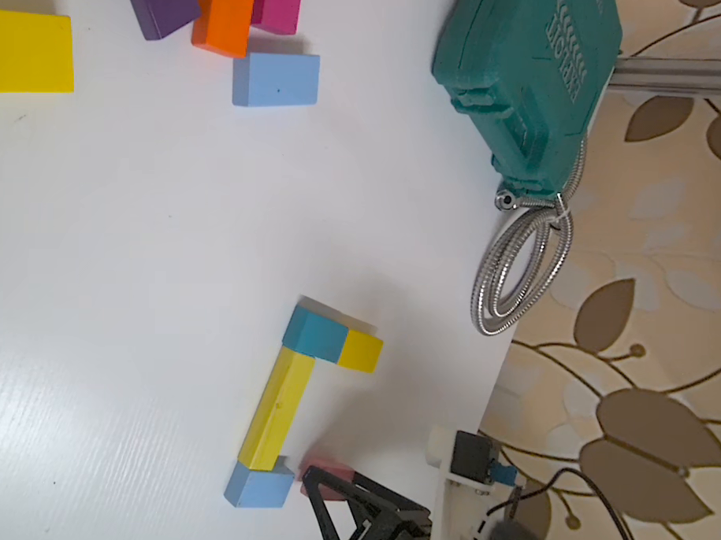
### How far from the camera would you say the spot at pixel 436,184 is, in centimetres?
51 cm

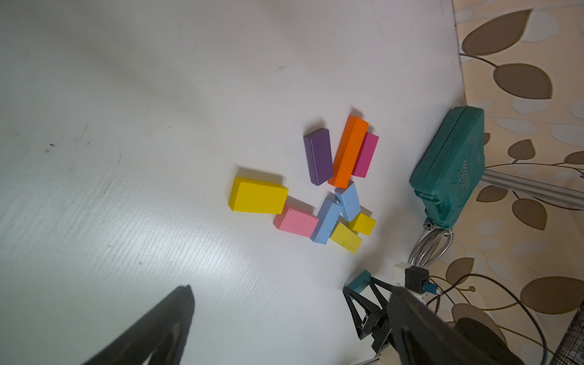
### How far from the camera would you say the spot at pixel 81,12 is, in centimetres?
12 cm

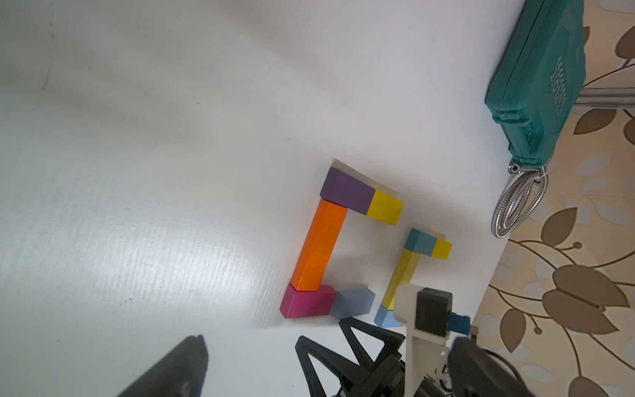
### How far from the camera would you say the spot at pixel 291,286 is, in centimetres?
25 cm

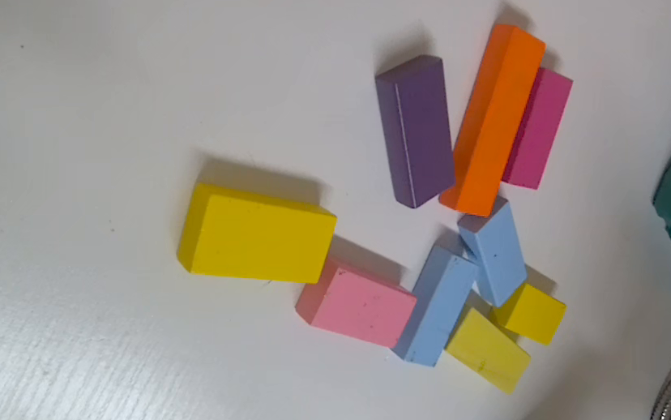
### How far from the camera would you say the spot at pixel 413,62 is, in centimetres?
24 cm

